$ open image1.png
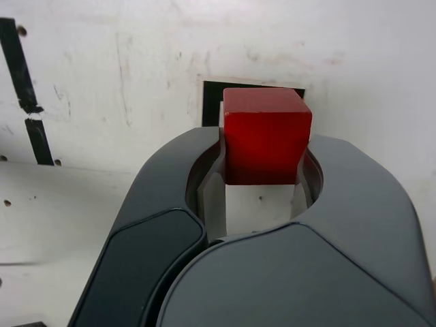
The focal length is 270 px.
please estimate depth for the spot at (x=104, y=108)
around 0.270 m
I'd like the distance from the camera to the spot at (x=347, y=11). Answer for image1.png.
around 0.216 m
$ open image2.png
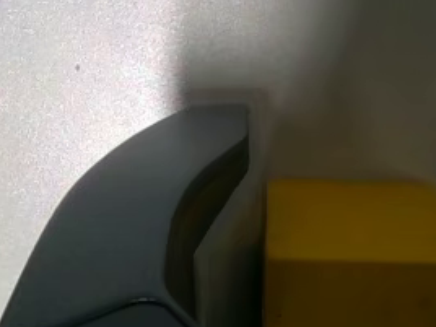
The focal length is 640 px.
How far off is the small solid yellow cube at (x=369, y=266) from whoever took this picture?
around 0.113 m
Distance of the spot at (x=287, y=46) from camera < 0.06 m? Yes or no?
no
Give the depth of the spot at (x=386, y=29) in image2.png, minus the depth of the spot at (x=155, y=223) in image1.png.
0.063 m
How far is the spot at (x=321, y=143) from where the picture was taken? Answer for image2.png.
around 0.147 m
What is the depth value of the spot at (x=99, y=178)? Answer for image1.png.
around 0.311 m
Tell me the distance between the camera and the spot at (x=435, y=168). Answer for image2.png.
around 0.147 m
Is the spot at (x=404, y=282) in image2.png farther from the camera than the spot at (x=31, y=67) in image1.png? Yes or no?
no
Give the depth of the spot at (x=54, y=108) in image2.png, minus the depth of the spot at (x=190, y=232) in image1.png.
0.078 m
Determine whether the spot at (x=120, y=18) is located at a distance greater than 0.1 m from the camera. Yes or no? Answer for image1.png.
yes
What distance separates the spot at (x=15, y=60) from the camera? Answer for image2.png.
around 0.146 m
